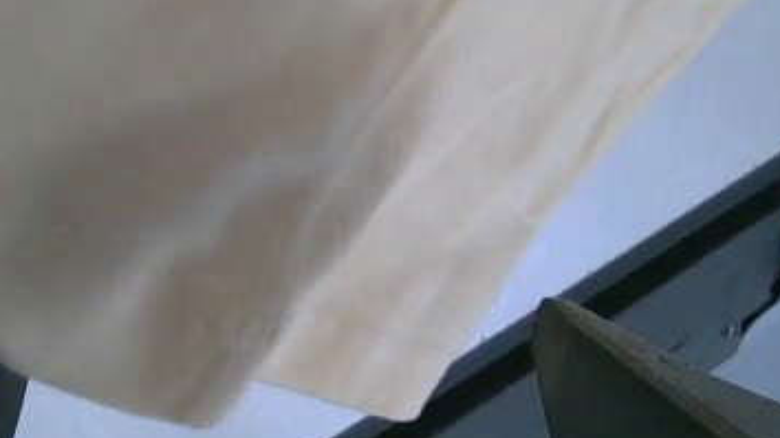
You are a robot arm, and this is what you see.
[INFO] side shift to align with the cloth near (164, 38) (cm; use signs: + is right): -1.6
[INFO] the cloth near (164, 38) along-axis distance ahead of gripper (cm): 1.7
